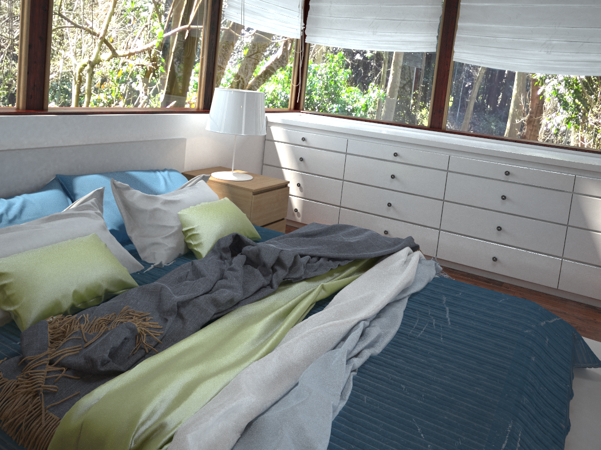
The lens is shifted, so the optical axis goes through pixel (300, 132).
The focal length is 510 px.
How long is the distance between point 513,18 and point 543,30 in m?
0.23

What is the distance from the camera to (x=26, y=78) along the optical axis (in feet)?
8.40

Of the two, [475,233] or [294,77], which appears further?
[294,77]

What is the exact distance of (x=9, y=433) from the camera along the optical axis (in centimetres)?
131

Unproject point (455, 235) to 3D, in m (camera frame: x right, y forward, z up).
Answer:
(1.07, 3.56, -0.72)

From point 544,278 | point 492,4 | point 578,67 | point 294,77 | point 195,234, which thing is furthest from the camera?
point 294,77

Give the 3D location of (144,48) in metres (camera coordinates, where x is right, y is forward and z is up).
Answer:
(-0.98, 3.23, 0.53)

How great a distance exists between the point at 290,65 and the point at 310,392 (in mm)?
3690

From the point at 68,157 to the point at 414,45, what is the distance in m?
2.84

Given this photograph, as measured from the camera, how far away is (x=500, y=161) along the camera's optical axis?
341cm

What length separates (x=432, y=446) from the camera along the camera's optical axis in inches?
52.3

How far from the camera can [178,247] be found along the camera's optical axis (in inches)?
96.2

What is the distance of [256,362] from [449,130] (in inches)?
125

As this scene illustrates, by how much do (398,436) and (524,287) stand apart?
93.5 inches

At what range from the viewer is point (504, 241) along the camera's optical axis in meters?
3.40

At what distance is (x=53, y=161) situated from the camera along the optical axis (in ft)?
8.47

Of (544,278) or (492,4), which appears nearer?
(544,278)

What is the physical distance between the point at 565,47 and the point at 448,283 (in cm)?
219

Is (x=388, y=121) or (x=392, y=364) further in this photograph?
(x=388, y=121)

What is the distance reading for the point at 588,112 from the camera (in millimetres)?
3760

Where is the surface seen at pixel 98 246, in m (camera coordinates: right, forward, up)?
(-0.79, 2.01, -0.45)

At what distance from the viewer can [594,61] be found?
12.0 ft

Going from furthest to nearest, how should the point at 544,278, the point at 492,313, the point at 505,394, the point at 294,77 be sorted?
1. the point at 294,77
2. the point at 544,278
3. the point at 492,313
4. the point at 505,394
